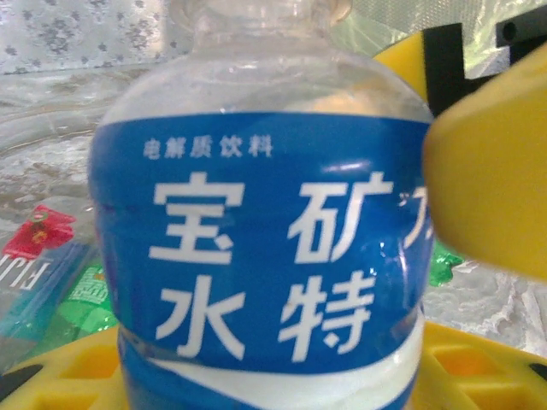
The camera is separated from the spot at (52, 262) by 25.0 cm.
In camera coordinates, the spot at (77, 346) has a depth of 7.0 cm.
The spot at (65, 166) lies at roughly 37.0 cm from the camera.
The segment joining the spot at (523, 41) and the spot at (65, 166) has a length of 41.0 cm.
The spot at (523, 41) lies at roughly 11.8 cm from the camera.
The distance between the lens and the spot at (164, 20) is 53.6 cm.
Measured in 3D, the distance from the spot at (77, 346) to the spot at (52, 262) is 22.0 cm.
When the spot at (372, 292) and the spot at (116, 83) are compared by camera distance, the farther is the spot at (116, 83).
